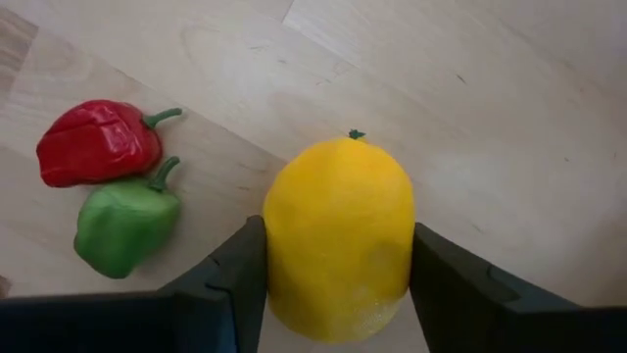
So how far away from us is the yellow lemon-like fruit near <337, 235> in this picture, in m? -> It's about 0.086m away.
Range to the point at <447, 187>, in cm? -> Its depth is about 13.6cm.
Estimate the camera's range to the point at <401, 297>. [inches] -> 3.7in from the camera.
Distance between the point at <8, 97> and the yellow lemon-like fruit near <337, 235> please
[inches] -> About 5.3in, straight-line.
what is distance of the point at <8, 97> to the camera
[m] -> The point at <8, 97> sits about 0.119m away.
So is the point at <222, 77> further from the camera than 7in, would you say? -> no
